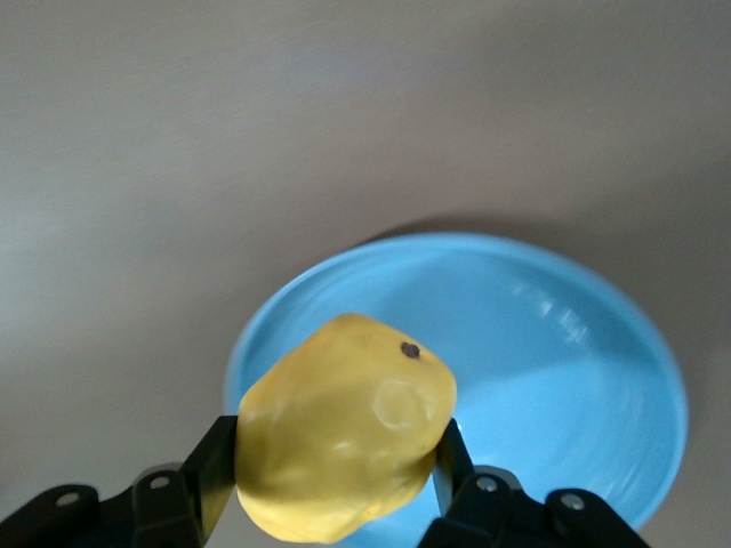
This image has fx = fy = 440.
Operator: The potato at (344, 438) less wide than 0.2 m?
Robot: yes
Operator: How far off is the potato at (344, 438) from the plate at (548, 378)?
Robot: ~0.110 m
